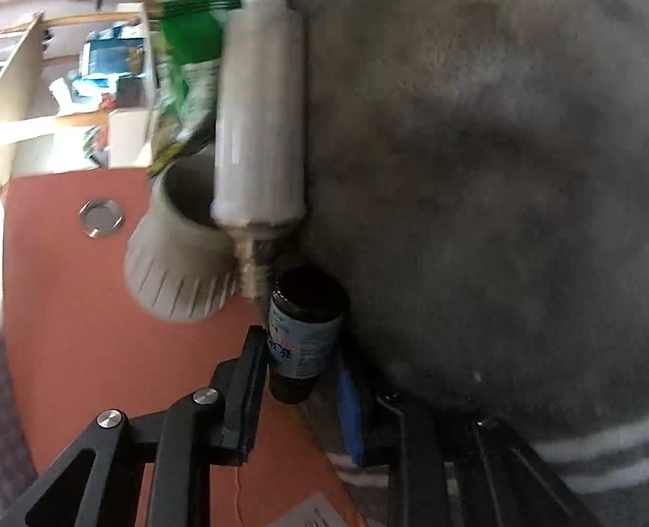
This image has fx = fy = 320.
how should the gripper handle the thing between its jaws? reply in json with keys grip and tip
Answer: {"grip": "gentle but firm, around the sides", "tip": "keep it steady and avoid knocking the things beside it"}
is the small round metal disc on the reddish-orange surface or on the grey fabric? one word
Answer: surface
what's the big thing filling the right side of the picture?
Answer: grey fabric with pale stripes
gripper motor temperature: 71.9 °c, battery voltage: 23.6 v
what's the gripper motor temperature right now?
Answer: the gripper motor is at 71.9 °c.
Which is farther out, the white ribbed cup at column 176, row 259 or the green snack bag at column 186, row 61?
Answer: The white ribbed cup, by depth.
